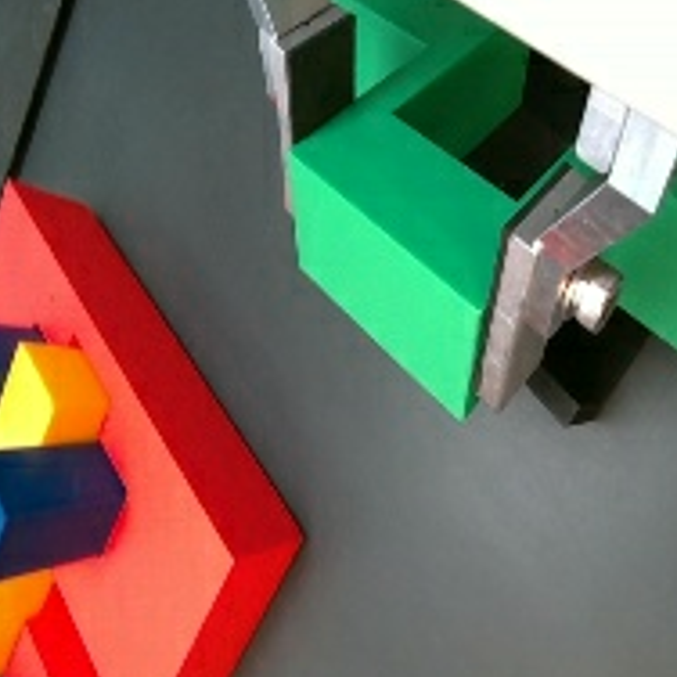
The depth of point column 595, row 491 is 0.21m.
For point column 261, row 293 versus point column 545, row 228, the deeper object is point column 261, row 293.
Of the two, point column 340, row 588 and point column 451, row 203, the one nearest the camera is point column 451, row 203.
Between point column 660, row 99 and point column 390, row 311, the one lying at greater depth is point column 390, row 311.
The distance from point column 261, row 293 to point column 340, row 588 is 0.12m.
